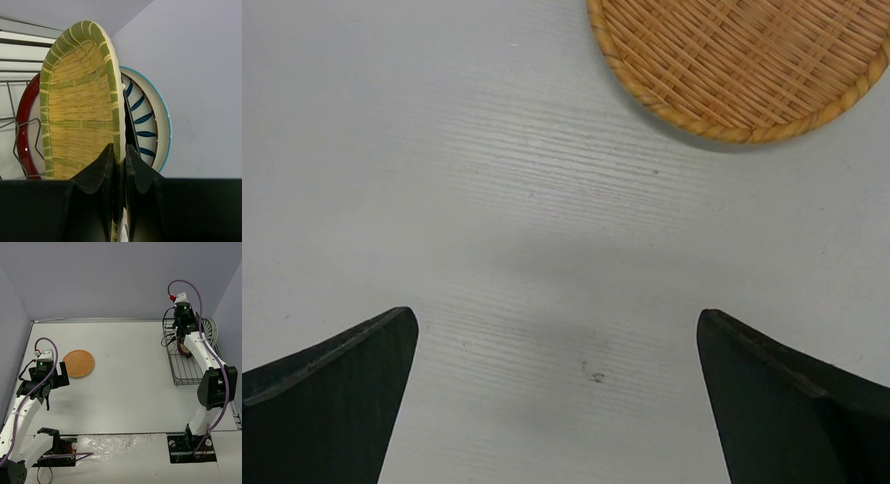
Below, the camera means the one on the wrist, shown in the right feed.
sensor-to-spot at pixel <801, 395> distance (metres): 0.081
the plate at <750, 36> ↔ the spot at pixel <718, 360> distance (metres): 0.209
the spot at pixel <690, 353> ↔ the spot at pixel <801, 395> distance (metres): 0.212
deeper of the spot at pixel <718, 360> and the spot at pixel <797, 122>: spot at pixel <797, 122>
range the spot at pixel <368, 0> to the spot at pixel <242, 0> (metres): 0.074
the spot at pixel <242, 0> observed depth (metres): 0.287
